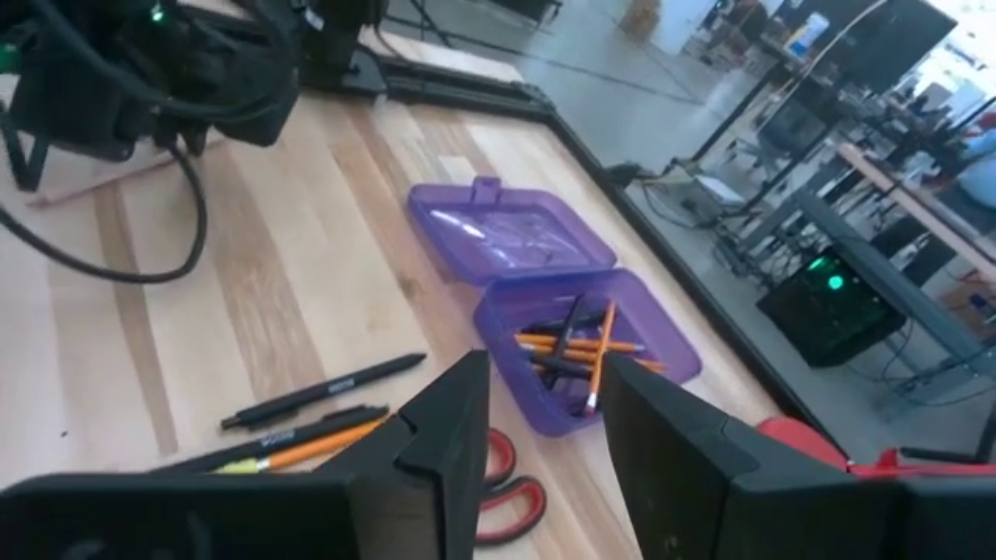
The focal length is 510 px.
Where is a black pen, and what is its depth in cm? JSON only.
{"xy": [282, 406], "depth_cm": 30.4}
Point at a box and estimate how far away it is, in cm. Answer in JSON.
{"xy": [509, 238], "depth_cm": 54.9}
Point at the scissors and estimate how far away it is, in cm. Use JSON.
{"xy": [503, 487], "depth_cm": 34.4}
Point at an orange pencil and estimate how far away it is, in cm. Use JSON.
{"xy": [610, 311], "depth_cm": 52.0}
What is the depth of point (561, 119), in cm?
81.0
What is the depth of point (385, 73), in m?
0.63
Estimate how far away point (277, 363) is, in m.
0.33
